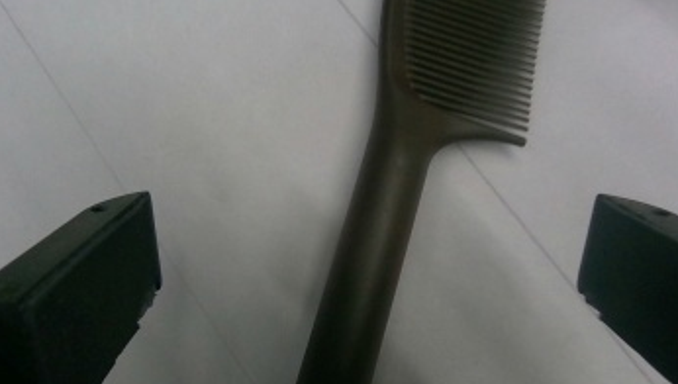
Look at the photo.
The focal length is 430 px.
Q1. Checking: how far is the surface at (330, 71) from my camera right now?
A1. 137 millimetres

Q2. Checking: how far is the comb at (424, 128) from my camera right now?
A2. 121 millimetres

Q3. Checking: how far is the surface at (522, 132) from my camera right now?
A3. 134 millimetres

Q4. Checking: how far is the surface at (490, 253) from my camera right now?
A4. 130 millimetres

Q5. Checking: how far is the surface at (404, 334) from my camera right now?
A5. 127 millimetres

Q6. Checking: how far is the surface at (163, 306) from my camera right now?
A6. 127 millimetres

